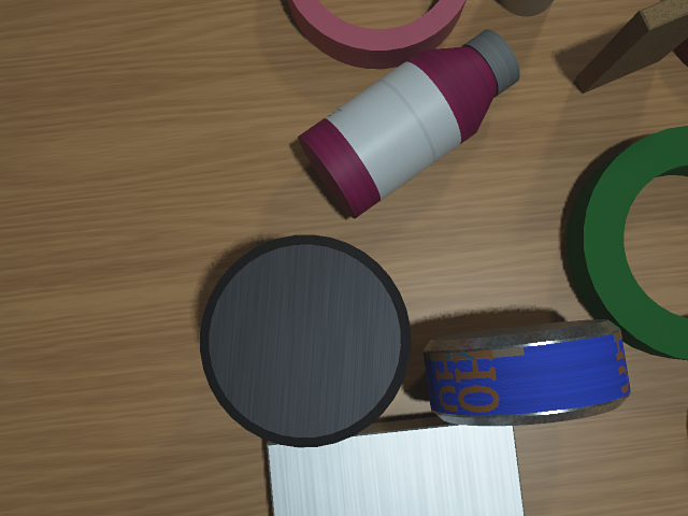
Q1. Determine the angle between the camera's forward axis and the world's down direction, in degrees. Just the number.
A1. 6

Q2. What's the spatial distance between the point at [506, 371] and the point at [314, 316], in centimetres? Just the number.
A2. 8

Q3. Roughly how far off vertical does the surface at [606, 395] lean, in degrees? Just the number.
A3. 60

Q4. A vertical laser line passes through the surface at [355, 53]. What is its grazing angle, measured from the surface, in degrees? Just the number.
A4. 1

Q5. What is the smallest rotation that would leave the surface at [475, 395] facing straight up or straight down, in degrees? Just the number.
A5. 40

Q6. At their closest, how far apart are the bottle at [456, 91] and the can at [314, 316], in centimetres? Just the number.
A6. 2

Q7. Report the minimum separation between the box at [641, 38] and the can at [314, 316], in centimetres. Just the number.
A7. 15

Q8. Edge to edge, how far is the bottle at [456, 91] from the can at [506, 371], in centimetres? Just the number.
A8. 7

